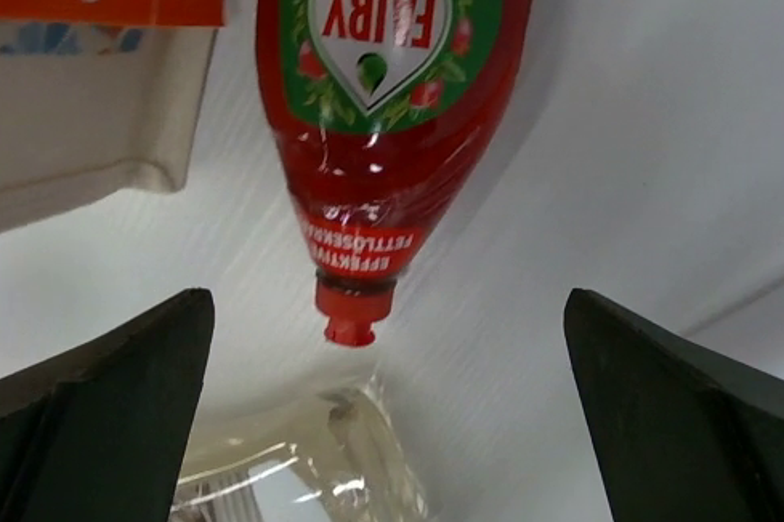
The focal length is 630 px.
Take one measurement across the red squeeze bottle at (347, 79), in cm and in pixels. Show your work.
Actual size ≈ 8.6 cm
Endpoints: (259, 72), (511, 94)
Size in pixels = √((511 − 259)² + (94 − 72)²) = 253 px
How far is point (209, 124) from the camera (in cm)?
25.7
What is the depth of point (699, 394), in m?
0.08
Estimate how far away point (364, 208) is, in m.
0.21
